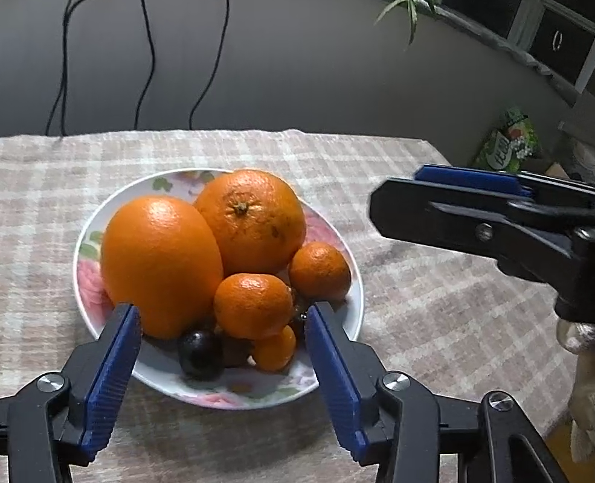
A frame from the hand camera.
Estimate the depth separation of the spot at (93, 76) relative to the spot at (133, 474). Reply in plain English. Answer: The range offset of the spot at (93, 76) beyond the spot at (133, 474) is 23.9 centimetres.
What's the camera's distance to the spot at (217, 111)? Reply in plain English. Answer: From the lens, the spot at (217, 111) is about 49.9 centimetres away.
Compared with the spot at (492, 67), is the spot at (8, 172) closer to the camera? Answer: Yes.
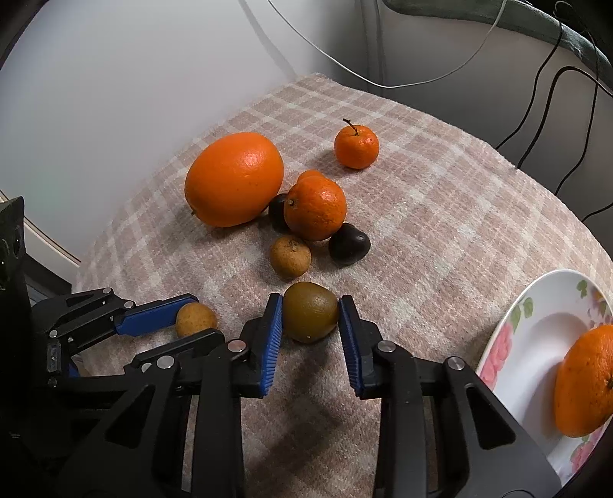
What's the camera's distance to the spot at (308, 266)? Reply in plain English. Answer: From the lens, the spot at (308, 266) is about 15.1 centimetres away.
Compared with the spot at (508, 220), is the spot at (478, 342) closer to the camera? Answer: Yes.
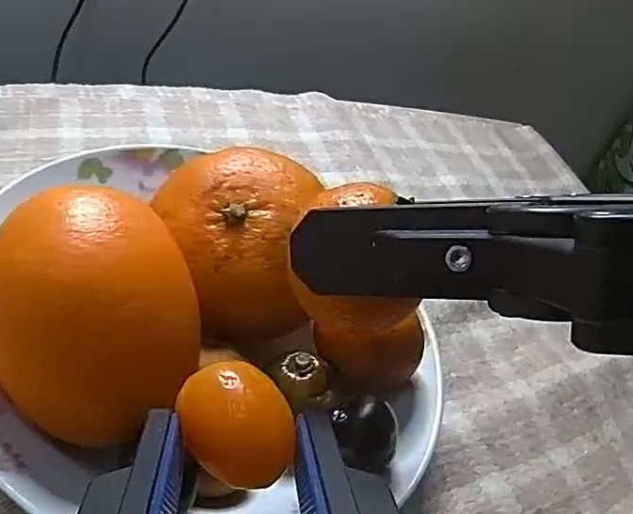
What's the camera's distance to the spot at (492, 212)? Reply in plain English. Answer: From the lens, the spot at (492, 212) is about 9.8 centimetres away.
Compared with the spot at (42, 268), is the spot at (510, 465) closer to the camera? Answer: No.
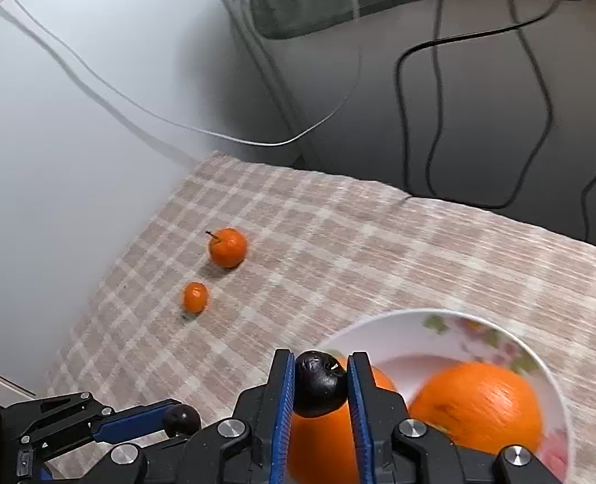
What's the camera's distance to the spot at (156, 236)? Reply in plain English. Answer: From the lens, the spot at (156, 236) is about 42.6 centimetres away.
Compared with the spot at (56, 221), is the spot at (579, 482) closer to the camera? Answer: Yes.
